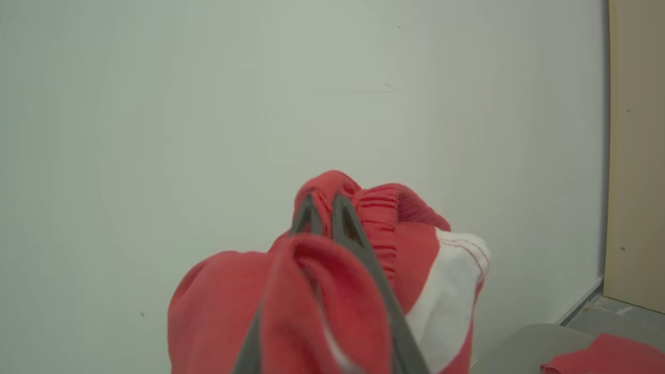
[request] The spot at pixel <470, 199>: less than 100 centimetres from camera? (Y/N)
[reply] Y.
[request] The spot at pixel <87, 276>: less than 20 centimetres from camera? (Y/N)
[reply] N.
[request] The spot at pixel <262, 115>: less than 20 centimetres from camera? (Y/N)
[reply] N.
